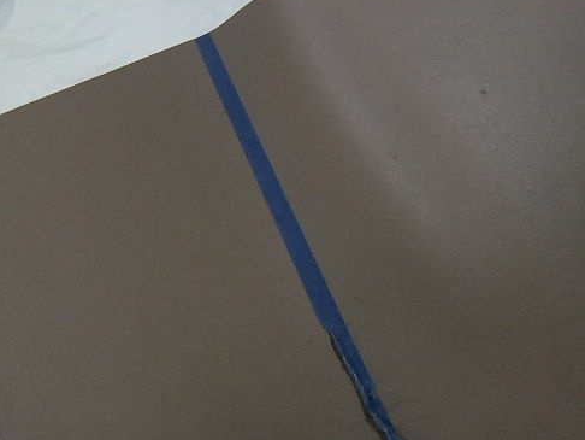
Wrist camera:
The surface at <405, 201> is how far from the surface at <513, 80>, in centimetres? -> approximately 9.3 cm
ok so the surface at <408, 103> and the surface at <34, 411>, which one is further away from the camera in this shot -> the surface at <408, 103>
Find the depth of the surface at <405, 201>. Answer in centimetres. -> approximately 26.8 cm
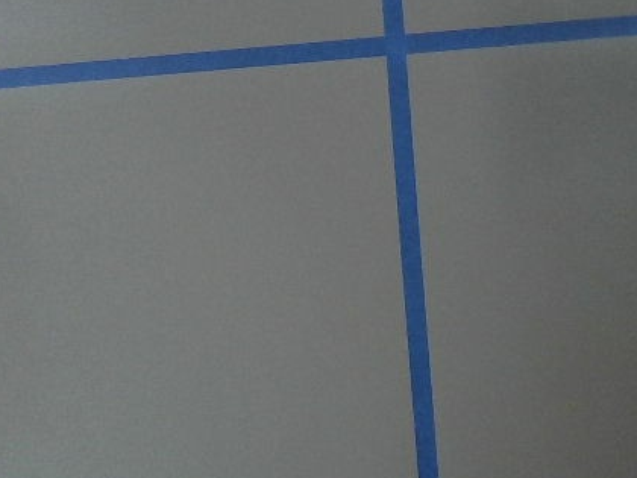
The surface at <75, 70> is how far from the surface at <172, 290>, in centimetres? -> approximately 12.4 cm
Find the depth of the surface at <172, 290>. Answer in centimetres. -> approximately 35.6 cm
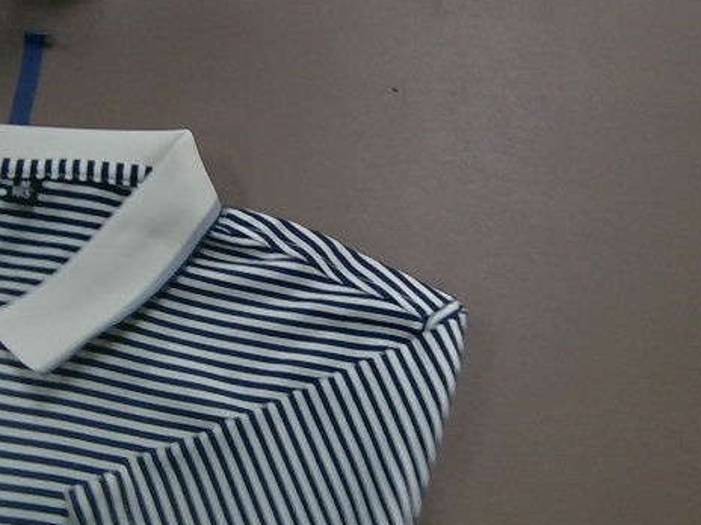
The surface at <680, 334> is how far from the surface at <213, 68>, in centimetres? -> approximately 26.1 cm
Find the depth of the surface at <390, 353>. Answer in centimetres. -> approximately 31.2 cm
